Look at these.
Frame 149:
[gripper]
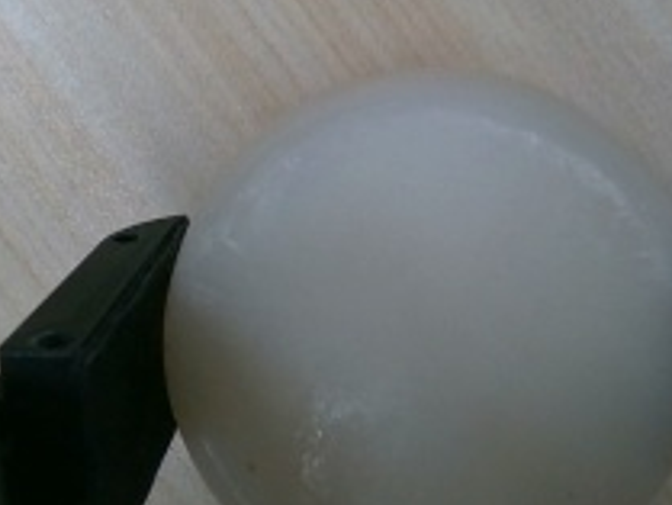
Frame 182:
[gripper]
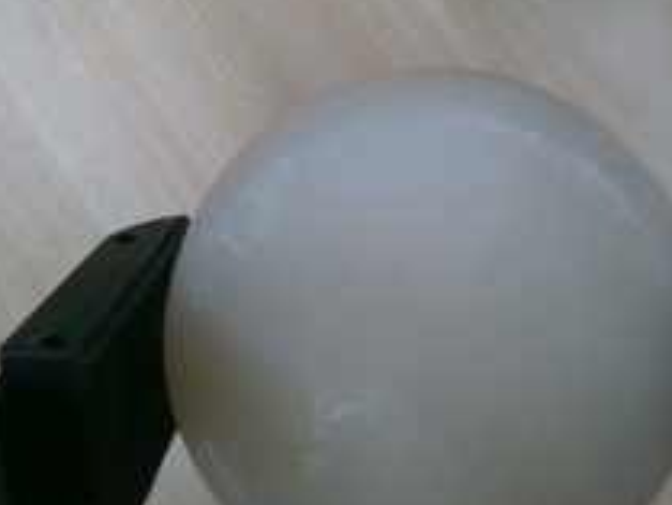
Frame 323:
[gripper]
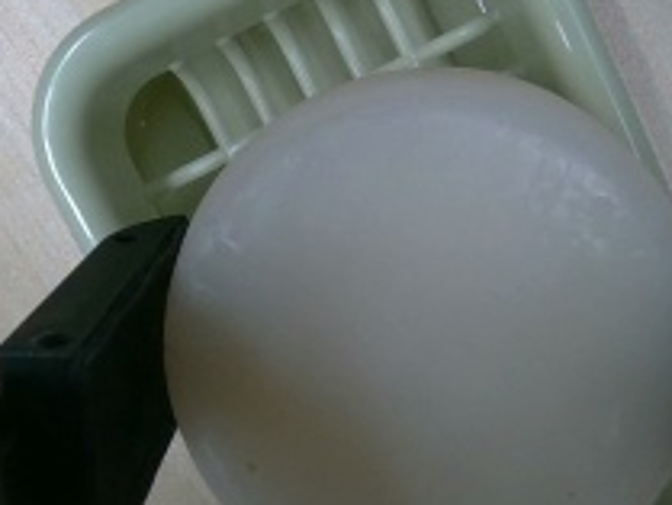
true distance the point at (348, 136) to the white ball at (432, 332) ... 23 mm.
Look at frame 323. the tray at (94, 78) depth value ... 108 mm.
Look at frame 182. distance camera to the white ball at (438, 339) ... 75 mm.
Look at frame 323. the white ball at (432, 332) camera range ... 76 mm.
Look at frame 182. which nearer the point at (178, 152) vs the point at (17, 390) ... The point at (17, 390).
